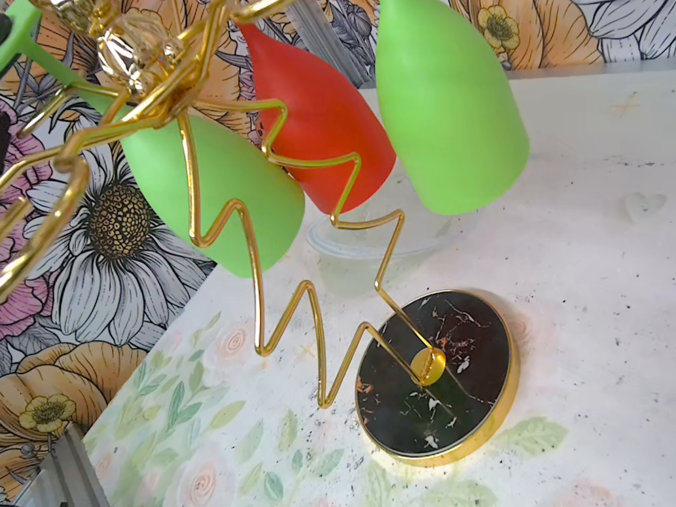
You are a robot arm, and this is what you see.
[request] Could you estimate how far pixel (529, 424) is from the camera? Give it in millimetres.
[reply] 307 mm from the camera.
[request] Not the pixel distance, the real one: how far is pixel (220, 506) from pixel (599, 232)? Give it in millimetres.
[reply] Straight line: 451 mm.
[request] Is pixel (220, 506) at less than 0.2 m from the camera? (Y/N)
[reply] N
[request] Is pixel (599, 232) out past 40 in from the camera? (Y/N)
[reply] N
